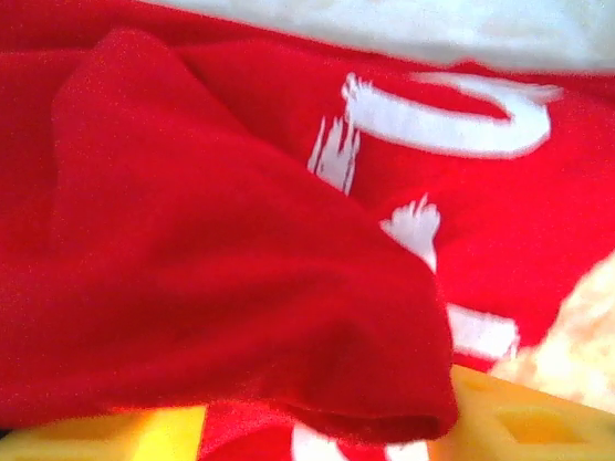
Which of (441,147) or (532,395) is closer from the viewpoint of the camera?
(532,395)

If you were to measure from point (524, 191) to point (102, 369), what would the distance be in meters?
0.094

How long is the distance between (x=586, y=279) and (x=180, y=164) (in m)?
0.099

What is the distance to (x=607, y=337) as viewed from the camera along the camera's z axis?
0.110 m

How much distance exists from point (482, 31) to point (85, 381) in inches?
5.21

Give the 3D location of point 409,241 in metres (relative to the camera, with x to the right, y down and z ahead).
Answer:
(0.024, 0.003, 0.101)

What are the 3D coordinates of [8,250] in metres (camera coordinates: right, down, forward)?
(-0.062, 0.004, 0.090)

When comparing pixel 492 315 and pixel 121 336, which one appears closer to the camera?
pixel 121 336

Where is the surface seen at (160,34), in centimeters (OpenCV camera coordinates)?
(-3.5, -4.7, 10.4)

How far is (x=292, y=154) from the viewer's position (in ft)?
0.318

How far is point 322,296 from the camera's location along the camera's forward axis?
7.9 cm

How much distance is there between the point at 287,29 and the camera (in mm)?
117

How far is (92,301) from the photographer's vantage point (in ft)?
0.252

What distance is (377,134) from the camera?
9.5cm

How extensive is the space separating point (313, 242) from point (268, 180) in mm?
16

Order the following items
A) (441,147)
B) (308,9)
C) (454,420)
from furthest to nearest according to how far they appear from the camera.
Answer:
(308,9) > (441,147) > (454,420)

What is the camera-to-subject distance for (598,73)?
0.425 feet

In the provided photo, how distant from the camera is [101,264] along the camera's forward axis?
0.079 meters

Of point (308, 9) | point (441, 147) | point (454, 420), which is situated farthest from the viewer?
point (308, 9)

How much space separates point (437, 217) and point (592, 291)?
45mm

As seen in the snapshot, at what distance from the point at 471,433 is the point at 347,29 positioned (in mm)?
103

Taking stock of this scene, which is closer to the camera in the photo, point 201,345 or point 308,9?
point 201,345

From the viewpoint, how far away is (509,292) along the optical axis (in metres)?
0.106
